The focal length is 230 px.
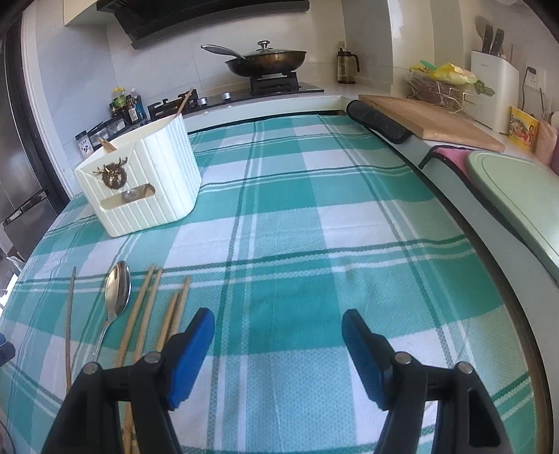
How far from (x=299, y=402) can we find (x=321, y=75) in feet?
4.31

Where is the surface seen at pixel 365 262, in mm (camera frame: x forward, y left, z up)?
(204, -81, -32)

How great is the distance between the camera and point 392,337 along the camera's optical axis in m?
0.14

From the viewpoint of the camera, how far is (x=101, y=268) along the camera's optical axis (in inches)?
9.58

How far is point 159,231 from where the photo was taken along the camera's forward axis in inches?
11.23

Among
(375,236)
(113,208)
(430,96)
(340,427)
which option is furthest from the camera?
(430,96)

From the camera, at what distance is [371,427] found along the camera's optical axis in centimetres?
9.7

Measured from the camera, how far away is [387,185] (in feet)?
0.99

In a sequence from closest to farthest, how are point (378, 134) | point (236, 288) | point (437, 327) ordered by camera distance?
point (437, 327) < point (236, 288) < point (378, 134)

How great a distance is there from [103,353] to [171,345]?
0.17 metres

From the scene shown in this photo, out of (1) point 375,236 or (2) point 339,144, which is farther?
(2) point 339,144

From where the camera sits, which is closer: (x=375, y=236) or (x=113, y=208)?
(x=375, y=236)

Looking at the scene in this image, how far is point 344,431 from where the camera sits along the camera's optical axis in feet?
0.33

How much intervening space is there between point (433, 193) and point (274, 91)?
0.71 meters

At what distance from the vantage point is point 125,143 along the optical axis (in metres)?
0.31

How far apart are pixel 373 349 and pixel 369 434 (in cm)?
8.9

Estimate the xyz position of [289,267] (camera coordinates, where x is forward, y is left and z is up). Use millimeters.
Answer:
(213, -9, -37)

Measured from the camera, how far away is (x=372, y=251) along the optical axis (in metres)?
0.21

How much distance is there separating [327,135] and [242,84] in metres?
0.84

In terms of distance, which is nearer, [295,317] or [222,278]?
[295,317]

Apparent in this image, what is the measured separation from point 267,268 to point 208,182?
0.22 m

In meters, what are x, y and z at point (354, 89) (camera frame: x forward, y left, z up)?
(0.740, -0.283, 0.534)

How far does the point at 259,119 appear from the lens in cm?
64.7
